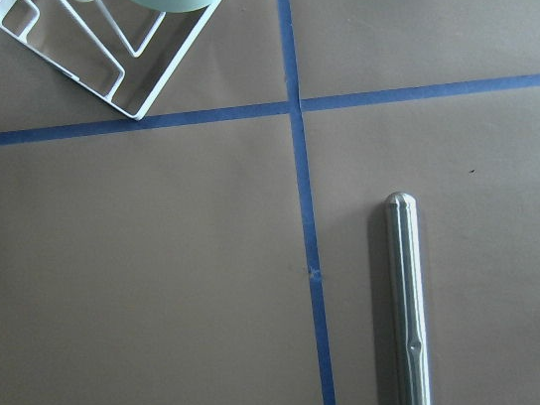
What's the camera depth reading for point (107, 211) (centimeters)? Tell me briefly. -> It's 35.9 cm away.
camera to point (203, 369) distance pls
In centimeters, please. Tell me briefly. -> It's roughly 36.4 cm from the lens.
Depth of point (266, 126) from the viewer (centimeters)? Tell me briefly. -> Around 35.7 cm.
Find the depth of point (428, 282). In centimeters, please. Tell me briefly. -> Somewhere near 36.0 cm.
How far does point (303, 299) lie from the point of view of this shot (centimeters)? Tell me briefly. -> Somewhere near 36.2 cm.
